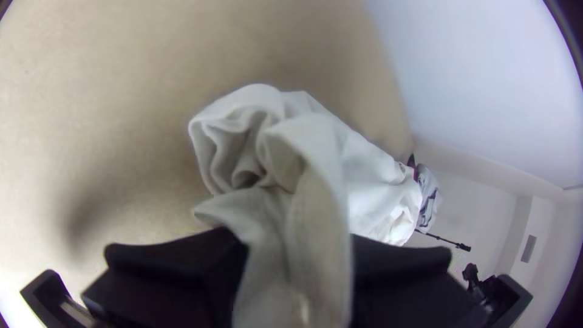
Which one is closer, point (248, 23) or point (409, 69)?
point (248, 23)

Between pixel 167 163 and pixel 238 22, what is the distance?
7.4cm

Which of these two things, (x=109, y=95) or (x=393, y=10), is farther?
(x=393, y=10)

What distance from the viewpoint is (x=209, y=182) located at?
0.10 metres

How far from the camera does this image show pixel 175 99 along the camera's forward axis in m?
0.07

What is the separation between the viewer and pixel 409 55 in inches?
14.04

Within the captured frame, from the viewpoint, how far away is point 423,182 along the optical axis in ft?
1.97

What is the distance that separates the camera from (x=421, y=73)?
0.40 metres

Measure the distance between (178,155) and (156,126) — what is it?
17mm

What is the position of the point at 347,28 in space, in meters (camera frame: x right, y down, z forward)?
(0.065, -0.129, 0.156)

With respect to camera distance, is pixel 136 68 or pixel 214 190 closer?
pixel 136 68

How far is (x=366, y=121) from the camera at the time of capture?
0.23 m

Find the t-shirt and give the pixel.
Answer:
(272, 183)

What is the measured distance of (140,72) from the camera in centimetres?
6.0

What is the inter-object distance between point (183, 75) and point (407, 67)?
535 millimetres

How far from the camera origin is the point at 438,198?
603mm

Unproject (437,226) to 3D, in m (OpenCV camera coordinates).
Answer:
(1.560, 0.573, 1.533)

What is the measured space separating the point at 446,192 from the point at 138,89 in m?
2.24
